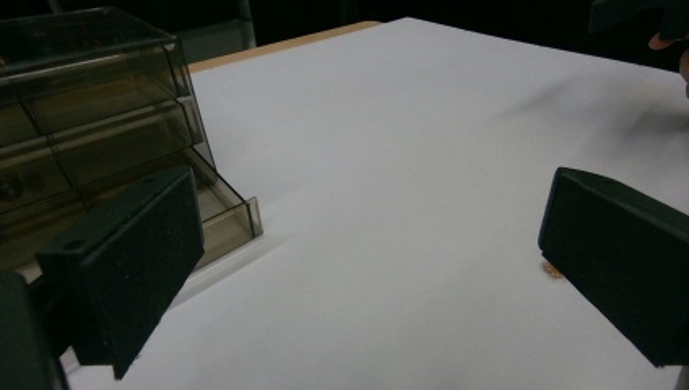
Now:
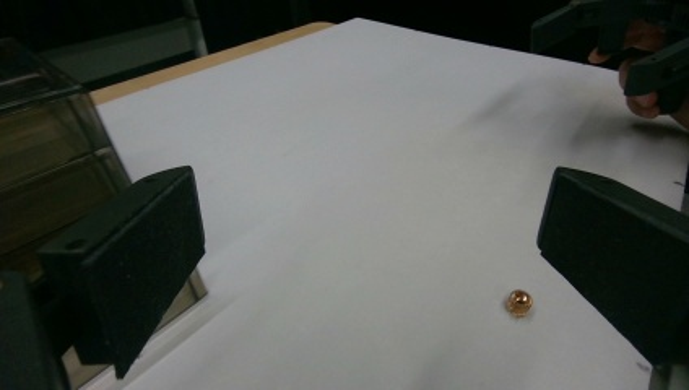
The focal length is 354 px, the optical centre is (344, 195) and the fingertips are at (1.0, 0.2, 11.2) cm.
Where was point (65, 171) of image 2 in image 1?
[150, 113]
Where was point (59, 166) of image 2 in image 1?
[145, 107]
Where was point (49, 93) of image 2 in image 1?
[148, 41]
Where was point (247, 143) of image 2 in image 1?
[300, 117]
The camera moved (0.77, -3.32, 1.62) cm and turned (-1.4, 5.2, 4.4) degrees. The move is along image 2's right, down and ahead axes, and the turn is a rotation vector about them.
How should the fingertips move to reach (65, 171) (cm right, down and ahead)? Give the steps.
Same point in image 1: (150, 113)
Lens distortion: small
With the camera's turn undone = (150, 113) rotated by (1.4, -5.2, -4.4) degrees = (98, 116)
Parallax in y = 116 - 171 = -55 px
Pixels from centre = 116 - 195 = -79 px
Depth = (focal length · move down - pixels from centre · move ahead) / parallax = (354 · (-3.32) - (-79) · 1.62) / (-55) = (-1175.28 - (-127.98)) / (-55) = -1047.3 / (-55) = 19.0 cm
Right of the camera = (x - centre x) · depth / focal length = (65 - 344) · 19.0 / 354 = -15.0 cm
Down from the camera = (y - centre y) · depth / focal length = (171 - 195) · 19.0 / 354 = -1.3 cm
From the fingertips = (right, down, depth) - fingertips = (-15.0, -1.3, 19.0) - (1.0, 0.2, 11.2) = (-16.0, -1.5, 7.8) cm
Would the fingertips close on that exact spot? no
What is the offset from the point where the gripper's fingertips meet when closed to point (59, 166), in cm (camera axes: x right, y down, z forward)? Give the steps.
Same point in image 1: (145, 107)
Lens distortion: small
With the camera's turn undone = (145, 107) rotated by (1.4, -5.2, -4.4) degrees = (92, 110)
Parallax in y = 110 - 166 = -56 px
Pixels from centre = 110 - 195 = -85 px
Depth = (focal length · move down - pixels from centre · move ahead) / parallax = (354 · (-3.32) - (-85) · 1.62) / (-56) = (-1175.28 - (-137.7)) / (-56) = -1037.58 / (-56) = 18.5 cm
Right of the camera ≈ -15.1 cm
Down from the camera ≈ -1.5 cm
From the fingertips = (right, down, depth) - fingertips = (-15.1, -1.5, 18.5) - (1.0, 0.2, 11.2) = (-16.1, -1.7, 7.3) cm
Would the fingertips close on that exact spot? no
